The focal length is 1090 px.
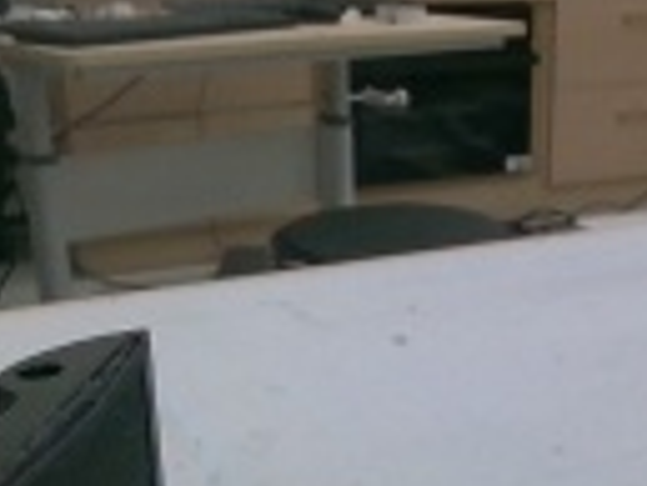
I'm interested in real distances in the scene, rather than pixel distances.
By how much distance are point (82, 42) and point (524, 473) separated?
4.219 ft

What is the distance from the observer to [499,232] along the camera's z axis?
1.366m

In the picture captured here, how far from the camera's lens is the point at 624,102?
10.117 feet

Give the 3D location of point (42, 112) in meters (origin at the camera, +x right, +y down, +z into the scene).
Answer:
(-0.436, -0.201, 1.819)

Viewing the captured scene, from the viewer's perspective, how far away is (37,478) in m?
0.074

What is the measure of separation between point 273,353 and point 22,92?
1.541 meters

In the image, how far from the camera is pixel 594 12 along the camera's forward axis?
2990mm

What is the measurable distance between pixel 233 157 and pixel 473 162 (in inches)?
43.03

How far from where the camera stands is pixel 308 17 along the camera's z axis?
5.991ft

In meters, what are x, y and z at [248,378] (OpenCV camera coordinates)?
(-0.024, 0.045, 0.361)

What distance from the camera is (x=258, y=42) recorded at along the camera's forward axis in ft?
5.069

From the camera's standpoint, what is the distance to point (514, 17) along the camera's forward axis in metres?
2.919

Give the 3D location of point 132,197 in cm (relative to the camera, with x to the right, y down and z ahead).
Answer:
(-32.7, -7.5, 199.1)

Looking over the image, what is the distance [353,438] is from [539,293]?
0.492 feet

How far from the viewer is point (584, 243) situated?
1.648 ft

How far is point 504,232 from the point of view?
136.5 cm

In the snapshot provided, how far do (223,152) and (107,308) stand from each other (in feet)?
5.352
